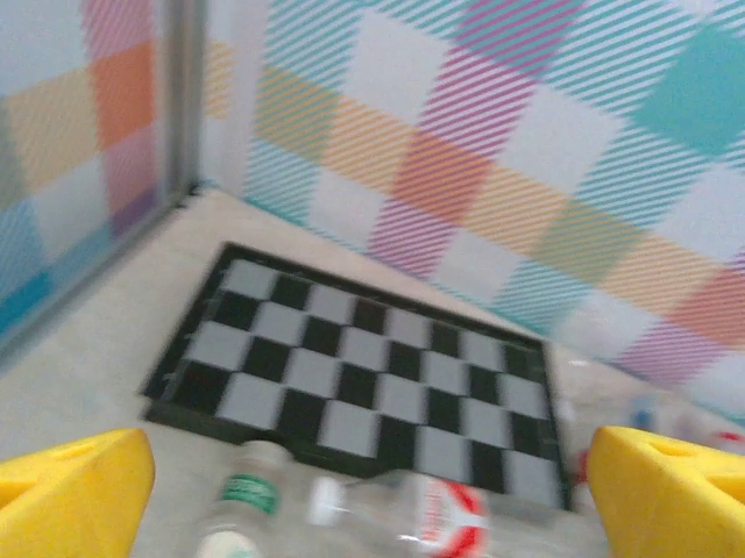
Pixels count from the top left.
Q: What is the fingertip distance to the Wahaha bottle at (399, 512)? Answer in a sentence.
A: That's about 24.8 cm.
Q: Which way, and how far, should the hand shift sideways to be centered on the chessboard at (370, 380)? Tell me briefly.
A: 0.4 cm to the right, approximately.
